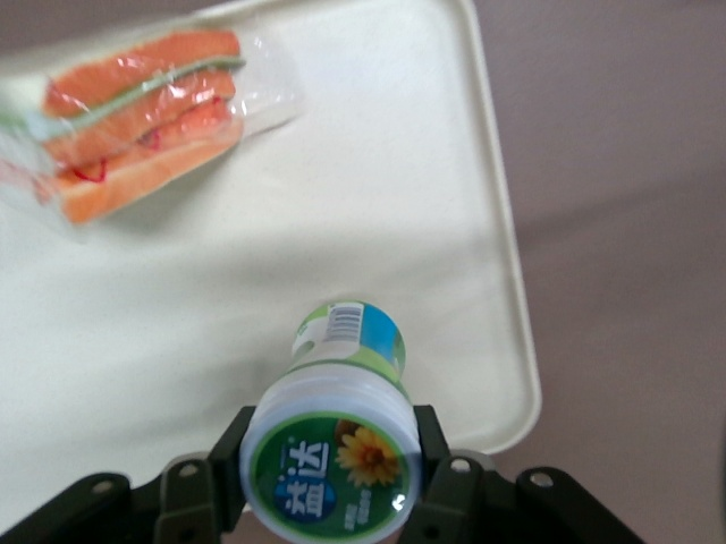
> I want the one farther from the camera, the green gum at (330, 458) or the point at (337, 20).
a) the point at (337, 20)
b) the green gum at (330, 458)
a)
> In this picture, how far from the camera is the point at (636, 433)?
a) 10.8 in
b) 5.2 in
a)
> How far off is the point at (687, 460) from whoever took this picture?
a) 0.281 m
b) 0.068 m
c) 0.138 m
a)
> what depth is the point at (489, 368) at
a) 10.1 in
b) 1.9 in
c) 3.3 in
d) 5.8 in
a)
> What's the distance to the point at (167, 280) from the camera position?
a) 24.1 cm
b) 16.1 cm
a)
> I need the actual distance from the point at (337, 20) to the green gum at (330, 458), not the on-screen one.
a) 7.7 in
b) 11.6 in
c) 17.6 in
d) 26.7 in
a)
